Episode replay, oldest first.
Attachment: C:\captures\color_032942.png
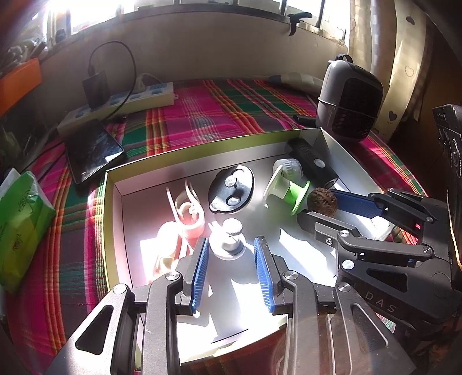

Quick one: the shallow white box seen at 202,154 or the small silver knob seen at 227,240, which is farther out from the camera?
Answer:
shallow white box
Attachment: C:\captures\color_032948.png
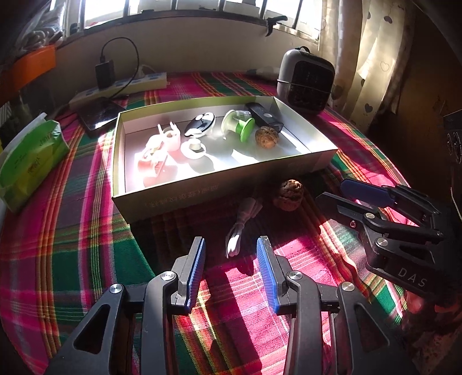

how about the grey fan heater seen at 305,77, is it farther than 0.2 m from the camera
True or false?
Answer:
true
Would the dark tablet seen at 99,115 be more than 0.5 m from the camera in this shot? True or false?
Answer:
false
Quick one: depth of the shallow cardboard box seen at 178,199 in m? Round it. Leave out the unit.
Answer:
0.14
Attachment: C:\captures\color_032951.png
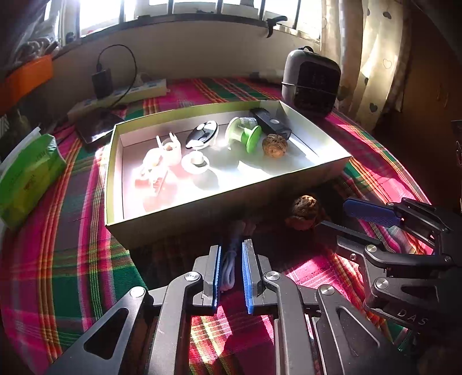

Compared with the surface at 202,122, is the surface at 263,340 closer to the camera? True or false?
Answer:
true
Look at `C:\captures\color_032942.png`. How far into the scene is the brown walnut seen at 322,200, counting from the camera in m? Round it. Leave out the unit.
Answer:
0.14
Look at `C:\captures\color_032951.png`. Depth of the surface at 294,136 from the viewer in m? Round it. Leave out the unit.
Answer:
0.24
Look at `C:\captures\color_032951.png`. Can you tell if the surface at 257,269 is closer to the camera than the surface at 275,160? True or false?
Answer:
true
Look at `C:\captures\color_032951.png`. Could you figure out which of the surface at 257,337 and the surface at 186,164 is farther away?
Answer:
surface at 186,164
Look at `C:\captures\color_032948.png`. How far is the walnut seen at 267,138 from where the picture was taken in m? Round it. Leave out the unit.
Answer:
0.20
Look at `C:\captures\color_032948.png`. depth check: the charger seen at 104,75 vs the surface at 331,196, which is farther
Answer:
charger seen at 104,75
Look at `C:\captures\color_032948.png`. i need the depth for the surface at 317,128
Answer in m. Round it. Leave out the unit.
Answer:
0.29
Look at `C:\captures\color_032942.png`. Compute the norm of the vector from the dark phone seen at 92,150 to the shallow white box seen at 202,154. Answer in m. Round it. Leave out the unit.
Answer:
0.16
